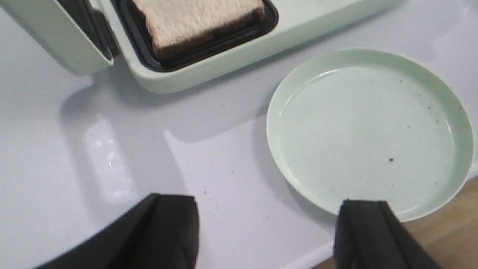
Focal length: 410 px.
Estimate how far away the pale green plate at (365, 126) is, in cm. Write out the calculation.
Actual size ~ 18.3 cm
Edge pixels: (266, 123), (473, 144)
Apparent size = sqrt((473 - 266)**2 + (144 - 123)**2) = 208 px
Distance = focal length * actual size / apparent size = 410 * 18.3 / 208 = 36.1 cm
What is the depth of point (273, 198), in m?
0.359
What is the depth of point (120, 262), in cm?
8.3
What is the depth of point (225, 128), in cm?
39.6
